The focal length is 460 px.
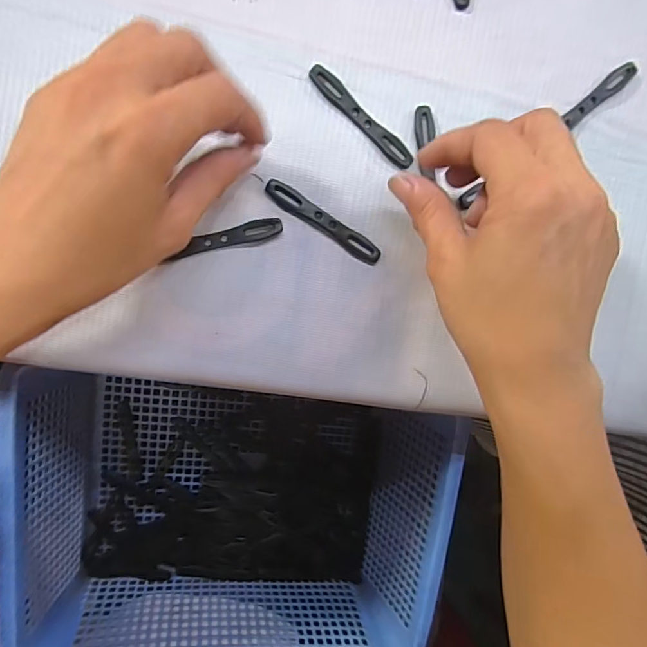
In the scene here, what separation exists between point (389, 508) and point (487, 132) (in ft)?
1.01

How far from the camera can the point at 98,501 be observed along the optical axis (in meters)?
0.37

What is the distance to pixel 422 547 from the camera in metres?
0.35

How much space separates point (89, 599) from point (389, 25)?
0.45 m

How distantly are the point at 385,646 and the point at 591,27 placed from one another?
1.446 feet

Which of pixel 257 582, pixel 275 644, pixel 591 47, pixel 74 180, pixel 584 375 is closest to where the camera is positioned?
pixel 74 180

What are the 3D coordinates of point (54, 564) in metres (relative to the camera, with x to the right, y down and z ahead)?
(-0.205, 0.184, 0.322)

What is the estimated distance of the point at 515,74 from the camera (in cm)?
26.8

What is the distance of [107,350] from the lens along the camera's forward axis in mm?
231

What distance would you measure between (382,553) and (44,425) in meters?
0.30

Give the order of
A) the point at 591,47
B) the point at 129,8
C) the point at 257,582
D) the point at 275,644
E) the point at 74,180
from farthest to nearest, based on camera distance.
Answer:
the point at 257,582 > the point at 275,644 > the point at 591,47 > the point at 129,8 > the point at 74,180

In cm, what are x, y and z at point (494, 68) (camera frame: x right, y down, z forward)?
(9.0, -13.4, 26.7)

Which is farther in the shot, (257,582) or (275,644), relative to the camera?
(257,582)

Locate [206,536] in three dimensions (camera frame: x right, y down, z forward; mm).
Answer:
(-106, 194, 393)

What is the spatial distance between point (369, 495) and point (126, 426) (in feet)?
0.75

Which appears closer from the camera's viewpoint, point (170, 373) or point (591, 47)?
point (170, 373)

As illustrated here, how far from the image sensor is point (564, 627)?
8.06 inches

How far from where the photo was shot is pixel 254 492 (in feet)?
1.31

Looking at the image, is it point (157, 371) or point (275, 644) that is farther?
point (275, 644)

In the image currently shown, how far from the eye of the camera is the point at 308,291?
0.810ft

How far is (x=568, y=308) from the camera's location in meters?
0.18

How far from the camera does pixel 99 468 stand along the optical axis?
0.37m
